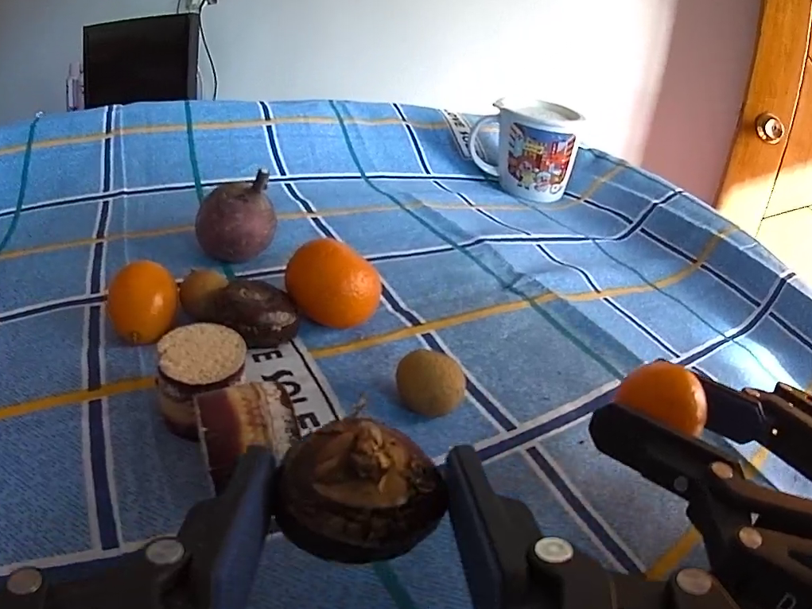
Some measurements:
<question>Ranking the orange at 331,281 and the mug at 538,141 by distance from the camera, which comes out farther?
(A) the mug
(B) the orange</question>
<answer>(A) the mug</answer>
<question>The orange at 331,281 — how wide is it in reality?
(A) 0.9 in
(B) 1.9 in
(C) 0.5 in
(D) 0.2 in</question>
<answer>(B) 1.9 in</answer>
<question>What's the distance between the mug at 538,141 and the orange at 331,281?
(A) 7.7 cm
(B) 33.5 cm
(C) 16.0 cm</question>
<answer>(B) 33.5 cm</answer>
